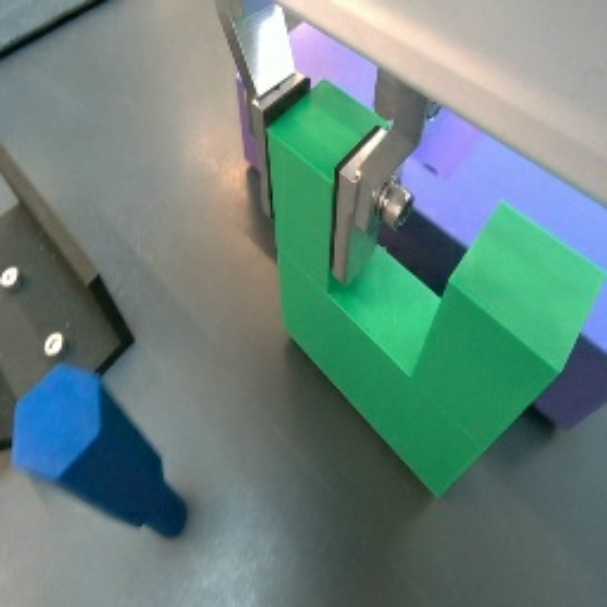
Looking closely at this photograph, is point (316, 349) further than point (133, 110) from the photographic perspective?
No

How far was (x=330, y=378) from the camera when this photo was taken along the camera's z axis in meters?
0.195

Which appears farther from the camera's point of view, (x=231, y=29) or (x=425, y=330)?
(x=425, y=330)

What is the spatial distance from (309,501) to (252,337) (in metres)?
0.073

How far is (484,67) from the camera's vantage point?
0.064m

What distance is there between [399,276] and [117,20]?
0.349 meters

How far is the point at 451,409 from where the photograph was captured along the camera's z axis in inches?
5.05

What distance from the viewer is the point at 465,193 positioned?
0.184 meters

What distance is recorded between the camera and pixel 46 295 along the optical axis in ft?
0.705

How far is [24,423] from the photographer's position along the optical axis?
0.290 feet

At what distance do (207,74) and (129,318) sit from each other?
184 mm

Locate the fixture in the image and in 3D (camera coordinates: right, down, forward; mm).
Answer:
(48,290), at (-146, -6, 216)

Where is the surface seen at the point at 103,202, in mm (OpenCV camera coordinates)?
(-134, -52, 254)

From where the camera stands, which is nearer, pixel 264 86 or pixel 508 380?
pixel 508 380

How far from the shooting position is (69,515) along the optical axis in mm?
172

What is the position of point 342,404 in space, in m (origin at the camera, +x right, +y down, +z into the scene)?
(0.024, 0.040, 0.195)

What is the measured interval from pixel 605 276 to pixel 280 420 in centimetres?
14.0

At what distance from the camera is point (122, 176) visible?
26.4cm
